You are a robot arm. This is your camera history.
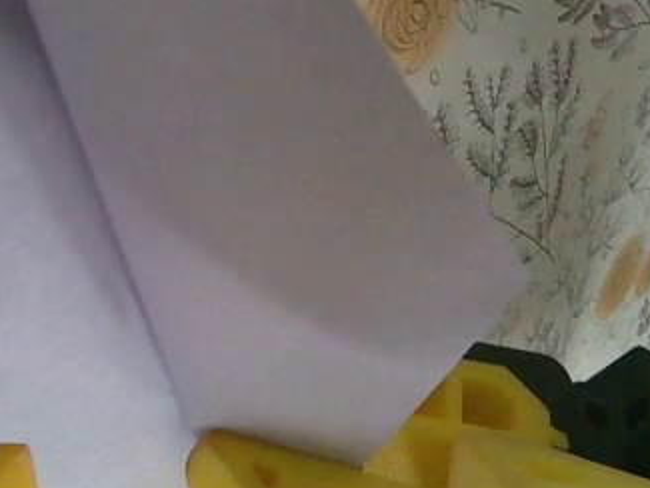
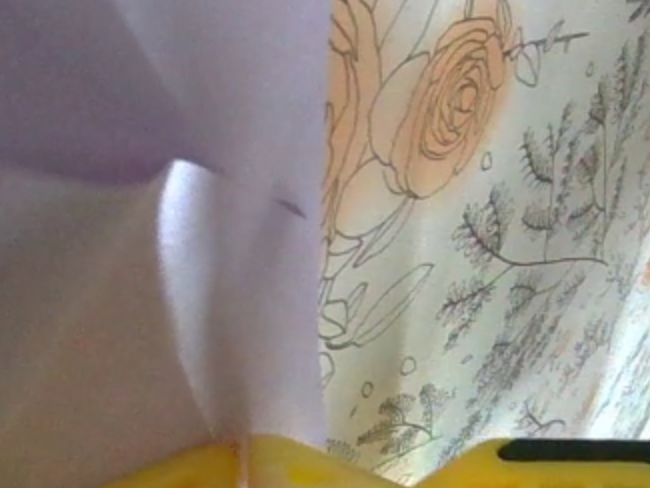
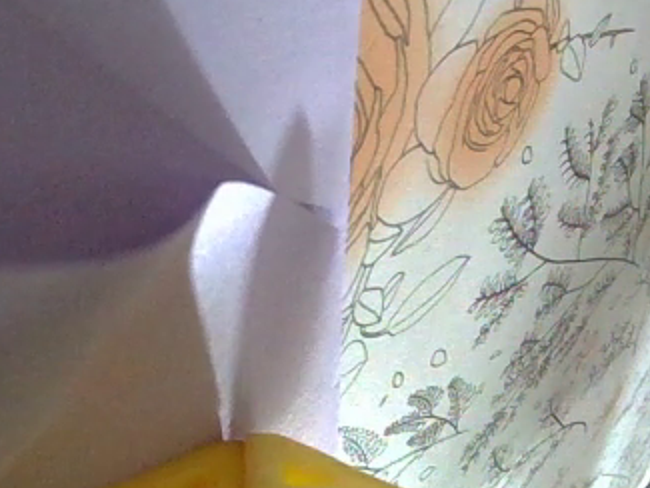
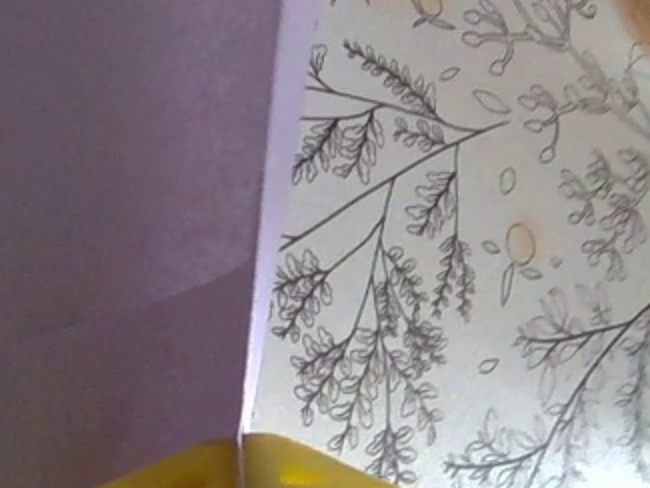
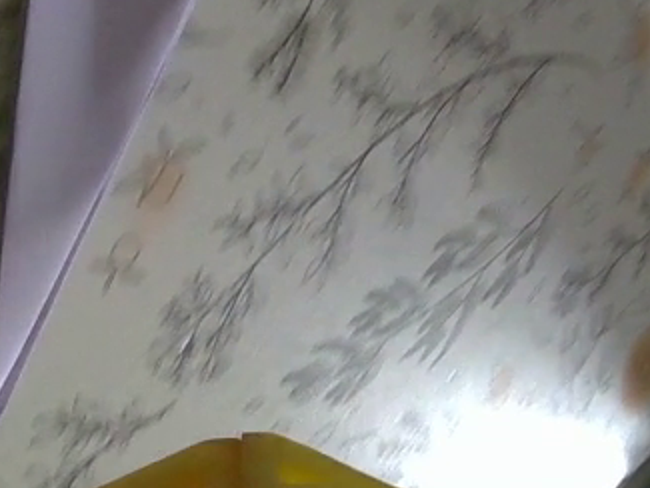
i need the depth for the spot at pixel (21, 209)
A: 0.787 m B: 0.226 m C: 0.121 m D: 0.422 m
C
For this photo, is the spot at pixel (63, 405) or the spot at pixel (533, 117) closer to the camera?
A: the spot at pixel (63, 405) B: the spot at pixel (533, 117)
A
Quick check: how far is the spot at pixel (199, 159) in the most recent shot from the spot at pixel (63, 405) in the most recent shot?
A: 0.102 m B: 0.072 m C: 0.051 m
C
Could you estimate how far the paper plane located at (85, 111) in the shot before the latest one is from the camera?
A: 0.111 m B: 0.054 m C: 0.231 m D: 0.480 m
A
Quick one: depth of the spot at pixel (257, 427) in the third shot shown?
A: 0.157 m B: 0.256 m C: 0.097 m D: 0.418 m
C
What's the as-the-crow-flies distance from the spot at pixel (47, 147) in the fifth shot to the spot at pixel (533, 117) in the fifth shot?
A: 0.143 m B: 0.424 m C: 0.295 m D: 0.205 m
A
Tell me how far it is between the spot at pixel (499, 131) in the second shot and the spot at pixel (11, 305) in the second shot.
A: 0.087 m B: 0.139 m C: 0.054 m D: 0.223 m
A
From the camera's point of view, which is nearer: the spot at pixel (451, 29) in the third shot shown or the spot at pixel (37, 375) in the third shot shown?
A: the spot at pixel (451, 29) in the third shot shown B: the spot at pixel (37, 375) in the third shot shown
B
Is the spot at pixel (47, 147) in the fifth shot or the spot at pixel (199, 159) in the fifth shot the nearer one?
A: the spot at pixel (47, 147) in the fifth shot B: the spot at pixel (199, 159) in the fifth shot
A
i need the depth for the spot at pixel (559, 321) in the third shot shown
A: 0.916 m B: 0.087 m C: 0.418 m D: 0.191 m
D
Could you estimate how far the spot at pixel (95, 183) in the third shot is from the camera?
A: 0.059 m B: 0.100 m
A
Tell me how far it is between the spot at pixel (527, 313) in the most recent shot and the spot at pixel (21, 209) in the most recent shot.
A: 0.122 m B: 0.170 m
B
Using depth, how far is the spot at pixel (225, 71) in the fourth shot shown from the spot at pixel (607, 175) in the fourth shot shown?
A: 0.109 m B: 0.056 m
A
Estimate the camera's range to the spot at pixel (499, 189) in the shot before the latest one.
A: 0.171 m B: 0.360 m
A
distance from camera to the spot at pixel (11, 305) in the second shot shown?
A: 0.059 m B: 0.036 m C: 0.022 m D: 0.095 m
A
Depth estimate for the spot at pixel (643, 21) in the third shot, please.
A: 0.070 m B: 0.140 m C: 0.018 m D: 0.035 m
B
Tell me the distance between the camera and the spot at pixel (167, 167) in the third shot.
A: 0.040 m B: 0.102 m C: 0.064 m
C
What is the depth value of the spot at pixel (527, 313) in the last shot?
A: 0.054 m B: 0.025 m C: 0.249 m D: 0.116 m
C
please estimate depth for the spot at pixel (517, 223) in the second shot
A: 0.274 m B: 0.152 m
B
